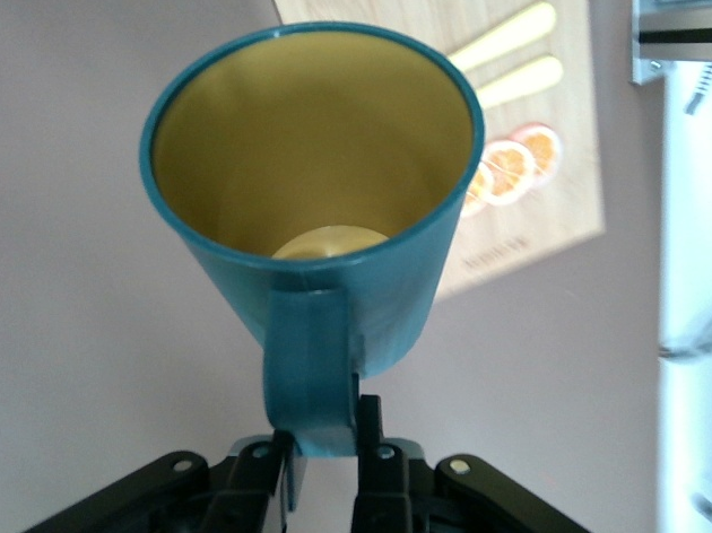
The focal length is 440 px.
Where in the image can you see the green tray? not in frame
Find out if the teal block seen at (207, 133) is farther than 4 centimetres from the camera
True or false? not in the image
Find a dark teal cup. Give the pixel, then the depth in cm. (335, 278), 9.7 centimetres
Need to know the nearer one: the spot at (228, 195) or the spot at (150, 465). the spot at (150, 465)
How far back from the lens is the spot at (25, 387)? roughly 42.8 centimetres
